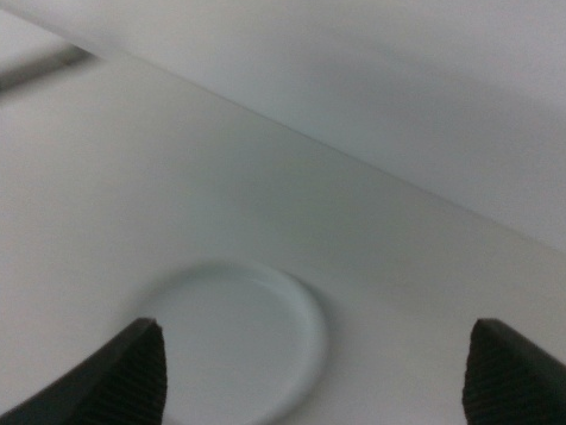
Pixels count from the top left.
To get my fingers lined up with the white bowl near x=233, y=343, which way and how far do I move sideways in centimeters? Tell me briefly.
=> Should be 6.3 cm left.
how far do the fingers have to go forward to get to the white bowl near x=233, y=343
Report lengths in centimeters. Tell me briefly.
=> Approx. 33.1 cm.
